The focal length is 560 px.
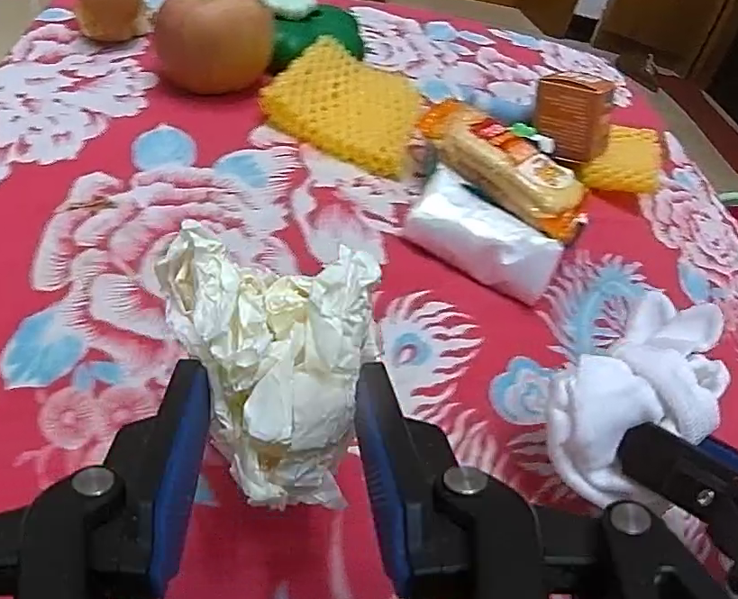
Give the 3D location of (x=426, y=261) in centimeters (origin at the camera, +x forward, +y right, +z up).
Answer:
(25.8, 2.7, 1.7)

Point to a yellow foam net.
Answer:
(341,104)

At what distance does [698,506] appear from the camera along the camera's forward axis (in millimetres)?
135

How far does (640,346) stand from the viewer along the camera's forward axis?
0.186 metres

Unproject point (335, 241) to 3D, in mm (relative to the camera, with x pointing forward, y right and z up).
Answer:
(251, -15, 26)

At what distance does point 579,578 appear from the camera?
74 mm

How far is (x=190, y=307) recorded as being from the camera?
0.125 metres

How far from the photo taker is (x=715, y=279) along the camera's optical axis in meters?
0.323

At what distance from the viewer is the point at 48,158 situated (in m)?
0.233

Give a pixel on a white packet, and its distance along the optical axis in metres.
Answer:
(480, 243), 0.244 metres

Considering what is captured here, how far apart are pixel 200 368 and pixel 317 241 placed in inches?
5.57

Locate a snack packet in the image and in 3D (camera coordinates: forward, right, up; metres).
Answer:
(512,171), at (0.253, 0.069, 0.059)

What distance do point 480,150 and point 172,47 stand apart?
170 mm

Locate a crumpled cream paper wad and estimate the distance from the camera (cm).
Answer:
(277,351), 11.9 cm

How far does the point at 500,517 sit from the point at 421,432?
0.090 ft

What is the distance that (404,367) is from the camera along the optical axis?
217mm

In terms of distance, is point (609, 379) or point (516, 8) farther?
point (516, 8)

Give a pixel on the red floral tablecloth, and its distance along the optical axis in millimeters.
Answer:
(79, 216), 218 millimeters

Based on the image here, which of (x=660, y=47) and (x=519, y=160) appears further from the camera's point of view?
(x=660, y=47)

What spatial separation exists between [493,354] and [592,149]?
0.578 ft

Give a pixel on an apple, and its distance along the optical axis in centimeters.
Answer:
(212, 40), 26.0 centimeters

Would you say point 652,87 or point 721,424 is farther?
point 652,87

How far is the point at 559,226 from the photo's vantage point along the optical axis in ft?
0.817
